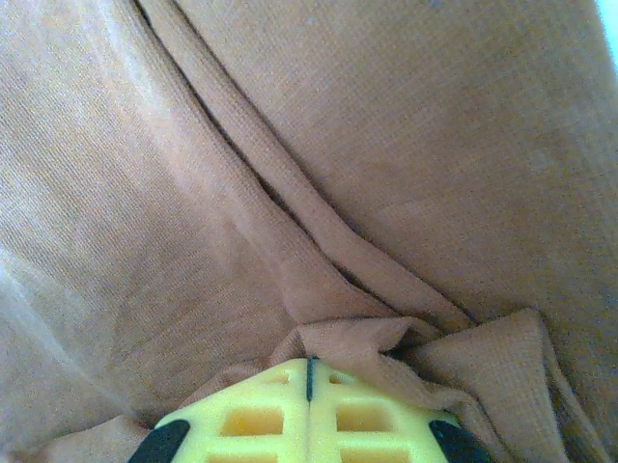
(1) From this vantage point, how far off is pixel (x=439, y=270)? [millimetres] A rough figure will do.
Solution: 80 mm
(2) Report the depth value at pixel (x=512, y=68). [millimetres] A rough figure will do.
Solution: 62 mm
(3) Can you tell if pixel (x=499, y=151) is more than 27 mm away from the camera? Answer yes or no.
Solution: yes
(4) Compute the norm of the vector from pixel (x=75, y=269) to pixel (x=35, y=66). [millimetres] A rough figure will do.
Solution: 61 mm
